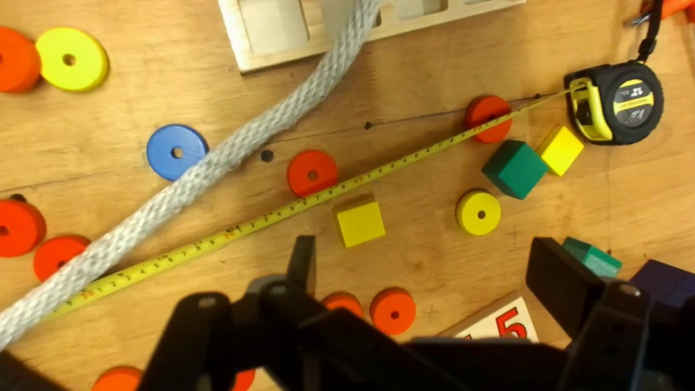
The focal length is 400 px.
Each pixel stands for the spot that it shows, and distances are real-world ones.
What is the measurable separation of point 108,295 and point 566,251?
0.937 ft

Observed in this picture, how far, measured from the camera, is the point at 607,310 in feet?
0.323

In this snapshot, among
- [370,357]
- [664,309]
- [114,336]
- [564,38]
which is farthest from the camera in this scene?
[564,38]

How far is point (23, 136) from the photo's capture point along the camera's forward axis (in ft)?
0.817

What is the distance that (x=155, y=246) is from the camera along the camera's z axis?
0.280 m

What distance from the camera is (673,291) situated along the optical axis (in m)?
0.346

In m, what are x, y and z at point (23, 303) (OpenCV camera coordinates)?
(-0.197, 0.064, 0.242)

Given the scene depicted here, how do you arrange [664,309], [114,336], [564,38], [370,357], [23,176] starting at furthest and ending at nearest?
1. [564,38]
2. [114,336]
3. [23,176]
4. [664,309]
5. [370,357]

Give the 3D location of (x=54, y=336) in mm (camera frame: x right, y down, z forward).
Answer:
(-204, 96, 276)

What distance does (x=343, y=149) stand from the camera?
0.297 meters

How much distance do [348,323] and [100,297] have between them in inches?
9.81

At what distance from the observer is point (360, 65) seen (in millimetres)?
288

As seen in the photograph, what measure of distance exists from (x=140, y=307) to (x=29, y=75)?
16.3 centimetres

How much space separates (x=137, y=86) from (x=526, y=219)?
1.038 feet

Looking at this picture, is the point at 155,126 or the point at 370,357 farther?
the point at 155,126

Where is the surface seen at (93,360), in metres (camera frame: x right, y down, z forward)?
(-0.183, 0.116, 0.285)

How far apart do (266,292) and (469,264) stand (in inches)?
10.28

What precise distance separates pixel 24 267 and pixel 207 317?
0.241 m

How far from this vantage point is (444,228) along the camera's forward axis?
0.328 meters

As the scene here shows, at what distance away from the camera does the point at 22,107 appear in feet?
0.808

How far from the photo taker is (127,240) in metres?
0.255

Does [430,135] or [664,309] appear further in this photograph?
[430,135]

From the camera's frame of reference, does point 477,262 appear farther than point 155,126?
Yes
